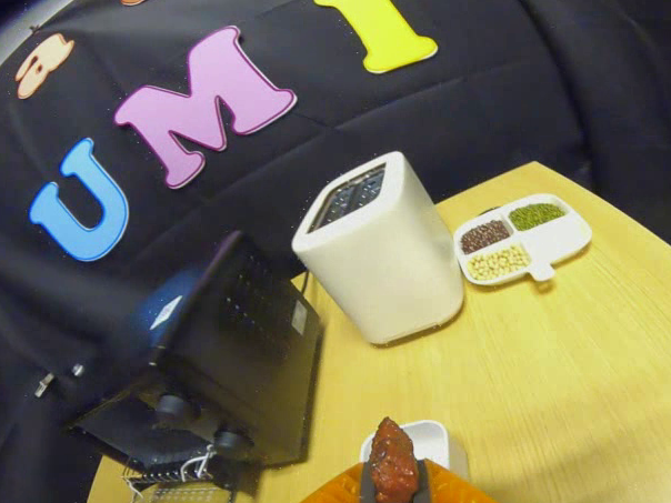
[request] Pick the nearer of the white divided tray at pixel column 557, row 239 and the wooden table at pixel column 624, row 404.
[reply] wooden table
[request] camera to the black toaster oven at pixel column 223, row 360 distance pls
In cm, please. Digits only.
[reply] 29.0
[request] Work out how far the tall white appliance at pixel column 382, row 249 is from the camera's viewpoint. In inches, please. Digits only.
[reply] 12.4
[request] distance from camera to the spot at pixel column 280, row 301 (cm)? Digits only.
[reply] 41.9
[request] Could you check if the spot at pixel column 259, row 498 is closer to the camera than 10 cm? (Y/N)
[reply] N.
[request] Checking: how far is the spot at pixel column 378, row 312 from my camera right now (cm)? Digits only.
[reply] 35.0
